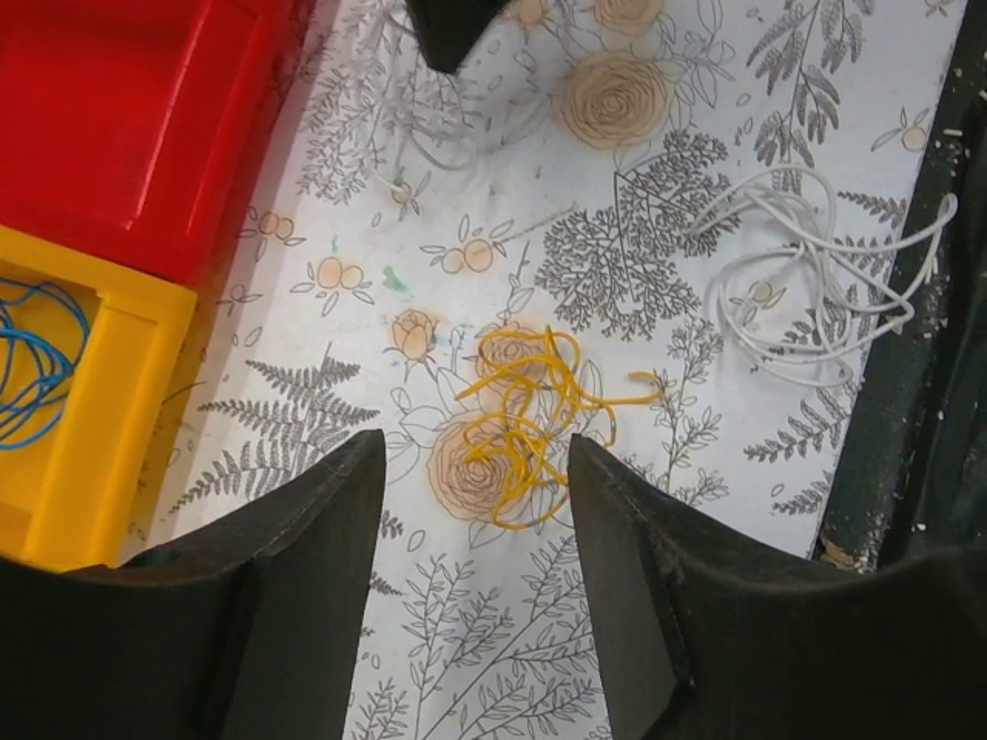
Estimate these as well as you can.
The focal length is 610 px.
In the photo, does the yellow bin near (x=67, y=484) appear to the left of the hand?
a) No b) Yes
b
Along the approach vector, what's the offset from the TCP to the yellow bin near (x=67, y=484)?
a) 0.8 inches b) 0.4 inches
a
